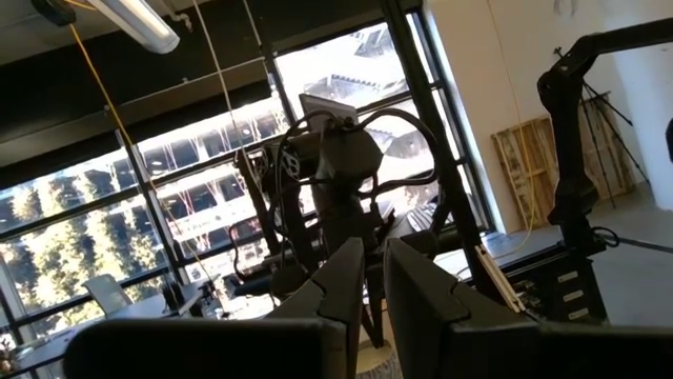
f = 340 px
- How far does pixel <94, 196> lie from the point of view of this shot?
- Approximately 3.29 metres
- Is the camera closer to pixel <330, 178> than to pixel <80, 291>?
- Yep
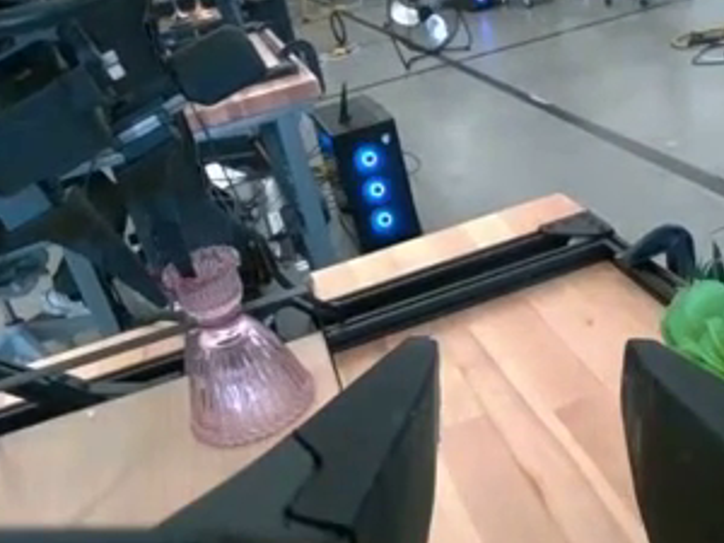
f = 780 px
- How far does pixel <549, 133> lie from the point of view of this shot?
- Approximately 3.53 metres
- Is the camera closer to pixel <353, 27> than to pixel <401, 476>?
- Nope
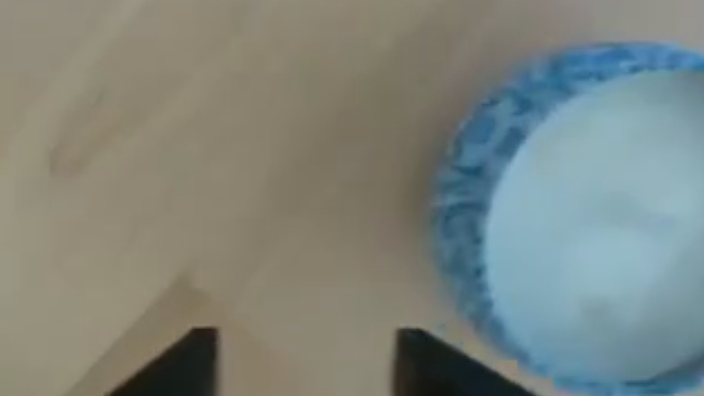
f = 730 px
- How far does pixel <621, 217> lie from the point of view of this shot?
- Approximately 0.15 metres
